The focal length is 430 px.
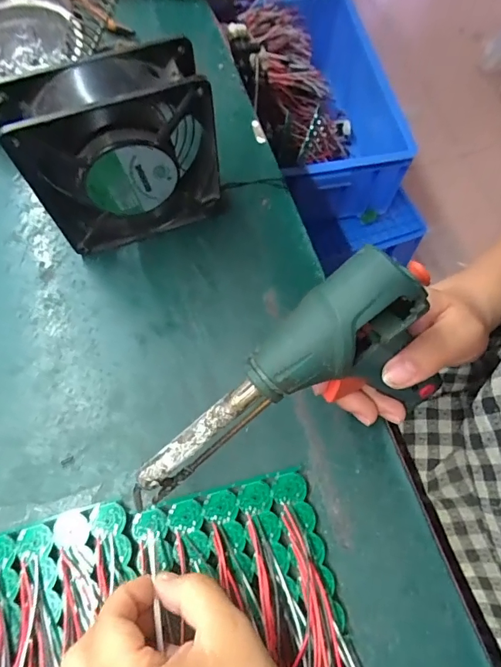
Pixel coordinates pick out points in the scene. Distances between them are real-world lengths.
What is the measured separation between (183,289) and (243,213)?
0.278 feet

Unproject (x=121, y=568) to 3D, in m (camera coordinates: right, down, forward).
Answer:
(-0.075, 0.137, 0.246)

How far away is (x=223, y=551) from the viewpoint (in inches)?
9.80

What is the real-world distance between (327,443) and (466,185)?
1561 millimetres

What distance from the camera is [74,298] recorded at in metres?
0.327

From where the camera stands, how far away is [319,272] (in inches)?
13.12

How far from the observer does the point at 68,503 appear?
0.875 feet

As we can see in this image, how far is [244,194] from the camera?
357 millimetres

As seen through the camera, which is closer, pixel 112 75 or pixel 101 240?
pixel 112 75

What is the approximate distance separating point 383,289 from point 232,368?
0.142 meters

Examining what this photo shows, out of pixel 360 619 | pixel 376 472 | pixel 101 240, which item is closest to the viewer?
pixel 360 619

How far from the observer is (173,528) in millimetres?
255

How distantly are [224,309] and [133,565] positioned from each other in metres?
0.178

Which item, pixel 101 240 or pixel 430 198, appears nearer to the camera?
pixel 101 240

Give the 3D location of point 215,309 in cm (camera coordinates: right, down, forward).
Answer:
(-2.6, -1.7, 32.1)

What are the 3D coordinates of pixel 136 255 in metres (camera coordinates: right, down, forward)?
(-0.090, -0.061, 0.346)

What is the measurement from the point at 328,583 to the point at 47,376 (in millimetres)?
225

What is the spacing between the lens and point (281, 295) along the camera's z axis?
0.328 meters

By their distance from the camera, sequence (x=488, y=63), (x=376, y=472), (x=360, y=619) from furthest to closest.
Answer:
(x=488, y=63) → (x=376, y=472) → (x=360, y=619)

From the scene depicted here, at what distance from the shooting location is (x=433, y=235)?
4.449 feet

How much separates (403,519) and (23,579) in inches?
9.00

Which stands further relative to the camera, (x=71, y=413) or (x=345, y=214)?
(x=345, y=214)

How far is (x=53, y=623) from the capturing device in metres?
0.235
